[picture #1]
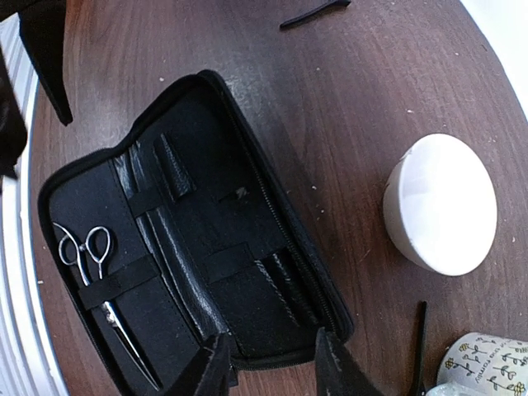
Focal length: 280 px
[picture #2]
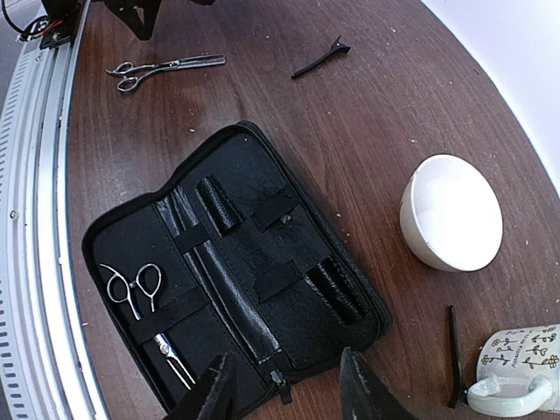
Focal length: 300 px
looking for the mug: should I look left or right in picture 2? right
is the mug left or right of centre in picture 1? right
